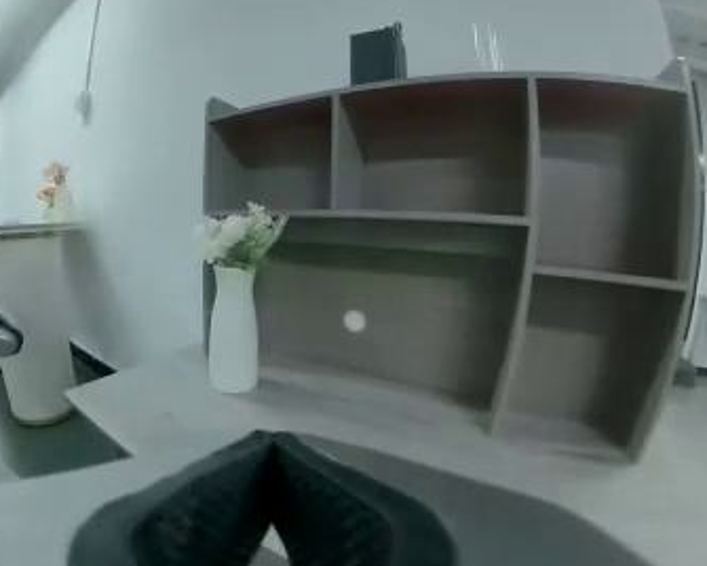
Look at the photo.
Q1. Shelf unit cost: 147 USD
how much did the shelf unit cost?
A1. 147 USD

Q2. How far does the desk seen at x=228, y=419 lie from the point of view of this shot?
A2. 0.470 meters

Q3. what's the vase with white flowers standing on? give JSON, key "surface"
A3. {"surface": "light-colored desk"}

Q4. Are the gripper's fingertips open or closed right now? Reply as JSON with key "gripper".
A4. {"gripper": "closed"}

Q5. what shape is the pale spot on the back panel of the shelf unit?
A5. round, like a disc

